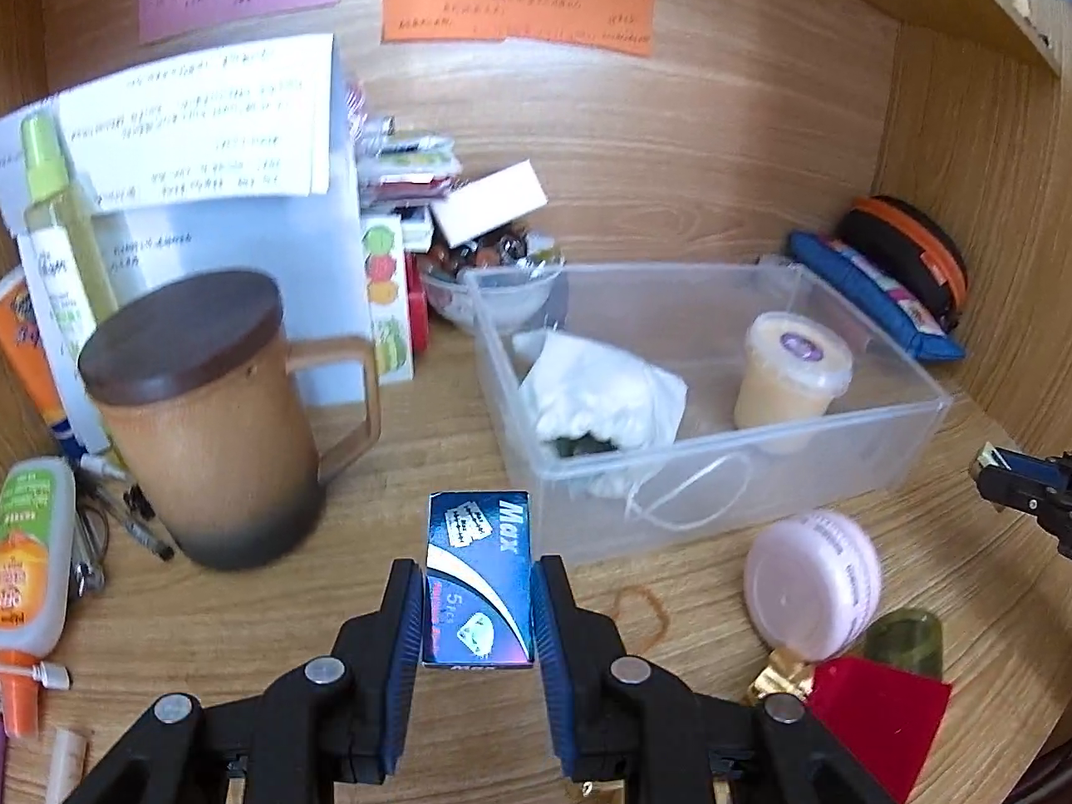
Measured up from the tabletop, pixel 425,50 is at 21 cm.
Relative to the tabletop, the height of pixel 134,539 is 0 cm.
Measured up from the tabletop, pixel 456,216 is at 9 cm.
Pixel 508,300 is 5 cm above the tabletop.
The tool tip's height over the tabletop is 8 cm.
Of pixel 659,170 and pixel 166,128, pixel 659,170 is lower.
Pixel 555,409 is 5 cm above the tabletop.
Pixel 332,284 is 8 cm above the tabletop.
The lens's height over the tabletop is 20 cm.
